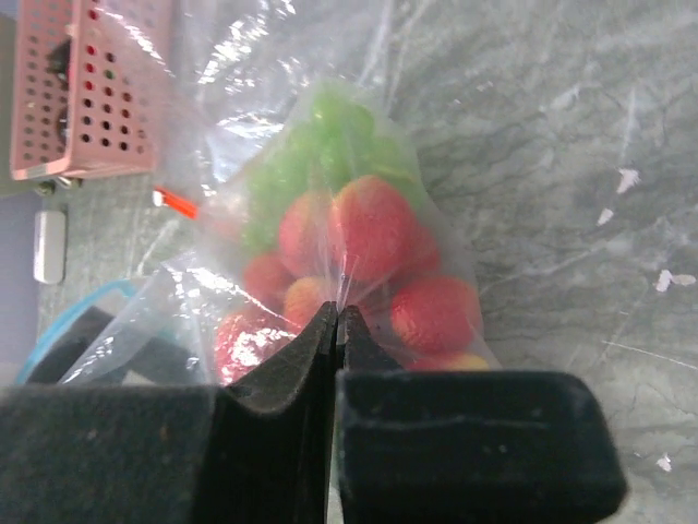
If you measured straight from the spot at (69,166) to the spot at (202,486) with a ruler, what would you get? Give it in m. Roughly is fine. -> Around 0.41 meters.
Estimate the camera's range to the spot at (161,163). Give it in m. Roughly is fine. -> Around 0.42 meters.
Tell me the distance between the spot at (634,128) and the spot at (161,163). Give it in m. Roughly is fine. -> Around 0.39 meters.
